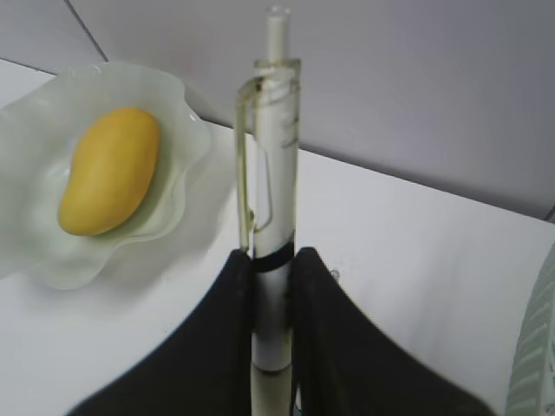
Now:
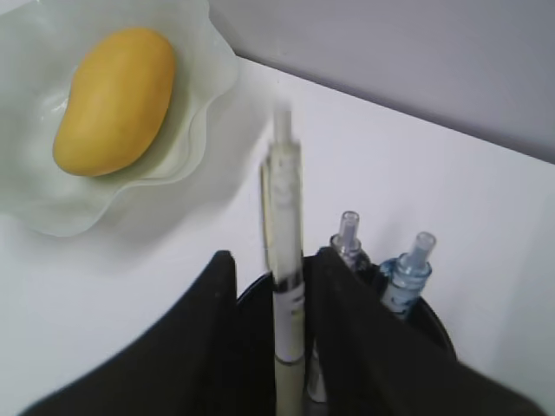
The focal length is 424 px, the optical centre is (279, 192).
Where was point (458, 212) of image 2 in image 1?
[394, 248]
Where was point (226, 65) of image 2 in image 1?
[201, 136]
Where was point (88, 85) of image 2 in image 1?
[85, 159]
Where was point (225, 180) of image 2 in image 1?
[203, 232]
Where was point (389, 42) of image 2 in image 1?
[330, 113]
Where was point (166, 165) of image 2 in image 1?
[153, 222]
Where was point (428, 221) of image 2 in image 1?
[371, 257]
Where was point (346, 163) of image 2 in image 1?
[304, 211]
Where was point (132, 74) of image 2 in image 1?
[122, 147]
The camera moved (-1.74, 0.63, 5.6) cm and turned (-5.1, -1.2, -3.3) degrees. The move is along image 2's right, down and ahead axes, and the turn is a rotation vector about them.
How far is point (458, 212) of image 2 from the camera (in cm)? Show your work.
In image 1: (394, 248)
Lens distortion: small
Corrected for the turn = (394, 248) rotated by (5.1, 1.2, 3.3) degrees = (400, 217)
Disparity in x = 400 − 458 = -58 px
Pixels from centre = 400 − 279 = 121 px
Depth = (focal length × move right − pixels from centre × move ahead) / disparity = (424 × (-1.74) − 121 × 5.6) / (-58) = (-737.76 − 677.6) / (-58) = -1415.36 / (-58) = 24.4 cm
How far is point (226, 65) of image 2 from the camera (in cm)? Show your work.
In image 1: (201, 136)
Lens distortion: small
Corrected for the turn = (201, 136) rotated by (5.1, 1.2, 3.3) degrees = (213, 93)
Disparity in y = 93 − 65 = 28 px
Pixels from centre = 93 − 192 = -99 px
Depth = (focal length × move down − pixels from centre × move ahead) / disparity = (424 × 0.63 − (-99) × 5.6) / 28 = (267.12 − (-554.4)) / 28 = 821.52 / 28 = 29.3 cm
